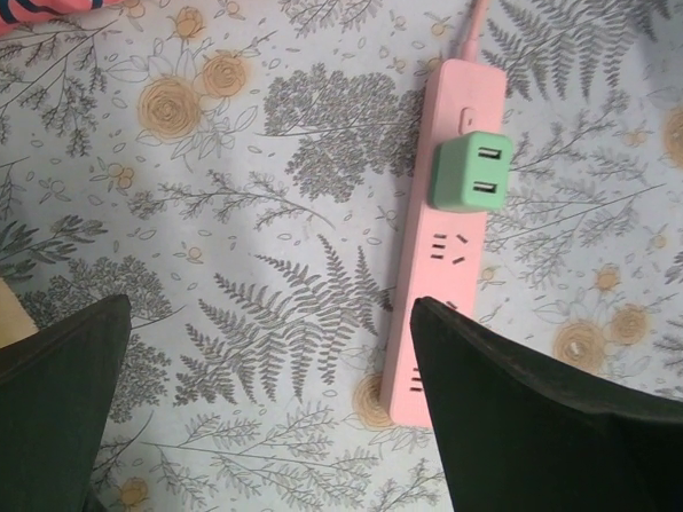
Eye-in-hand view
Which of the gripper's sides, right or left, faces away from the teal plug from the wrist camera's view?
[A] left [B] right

[A] left

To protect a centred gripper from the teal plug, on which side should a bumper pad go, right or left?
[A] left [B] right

[B] right

